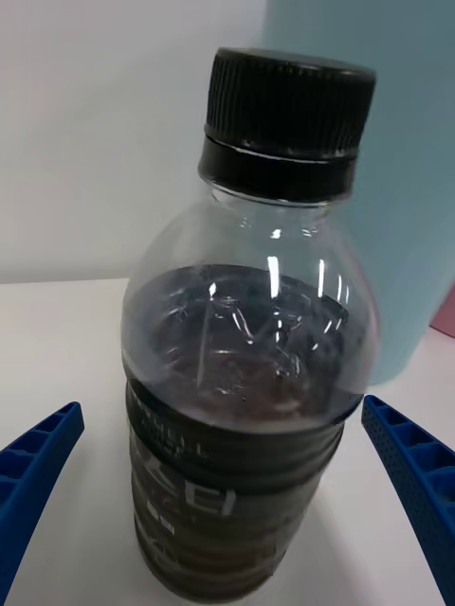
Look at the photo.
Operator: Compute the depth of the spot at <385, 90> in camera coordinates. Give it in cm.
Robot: 15.6 cm
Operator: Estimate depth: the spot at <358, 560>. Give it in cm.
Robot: 16.9 cm
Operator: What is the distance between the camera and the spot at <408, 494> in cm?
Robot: 10.7 cm
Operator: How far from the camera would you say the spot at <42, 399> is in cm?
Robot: 22.4 cm
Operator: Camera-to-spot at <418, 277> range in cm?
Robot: 21.2 cm
